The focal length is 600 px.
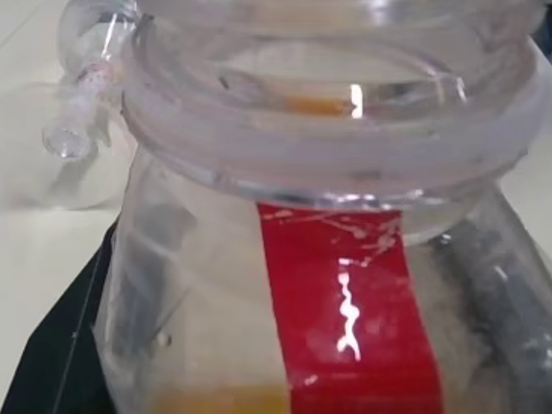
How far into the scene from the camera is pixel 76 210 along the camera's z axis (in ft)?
0.941

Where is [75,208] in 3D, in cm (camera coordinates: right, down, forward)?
(-9.8, 0.1, 28.7)

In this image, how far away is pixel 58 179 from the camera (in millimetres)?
302

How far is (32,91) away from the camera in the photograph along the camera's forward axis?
376 millimetres

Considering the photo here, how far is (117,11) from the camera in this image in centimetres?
35.0

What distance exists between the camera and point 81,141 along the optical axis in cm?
32.1

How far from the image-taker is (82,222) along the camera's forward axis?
28.1 centimetres

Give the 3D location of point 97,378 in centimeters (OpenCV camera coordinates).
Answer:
(-1.9, 1.8, 6.5)

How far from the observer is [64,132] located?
32.7 cm

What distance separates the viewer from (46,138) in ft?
1.076

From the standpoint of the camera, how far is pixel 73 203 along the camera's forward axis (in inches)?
11.38
